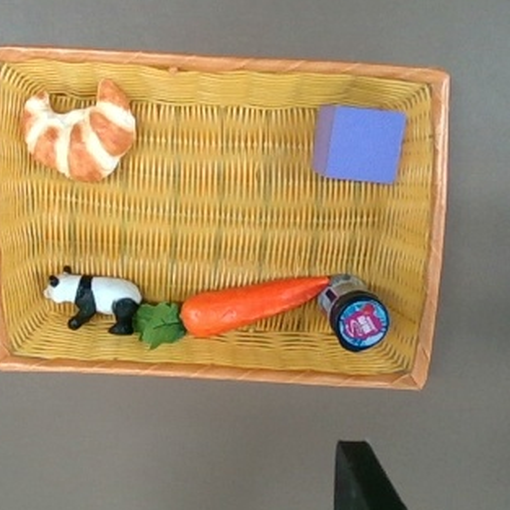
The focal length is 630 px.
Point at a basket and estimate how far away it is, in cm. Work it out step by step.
Pixel: (214, 201)
Opposite edges: (201, 375), (216, 57)
Span in pixels = sqrt((216 - 201)^2 + (375 - 57)^2) = 318 px
True span ≈ 27.9 cm
Distance = focal length * true span / span in pixels = 630 * 27.9 / 318 = 55.3 cm
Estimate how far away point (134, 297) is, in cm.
59.2
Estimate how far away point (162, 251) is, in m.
0.613
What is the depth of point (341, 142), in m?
0.532
